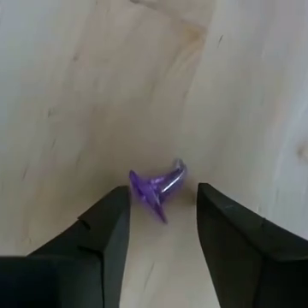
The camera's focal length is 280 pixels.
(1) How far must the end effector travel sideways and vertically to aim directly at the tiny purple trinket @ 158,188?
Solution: 0.2 inches left / 0.2 inches up
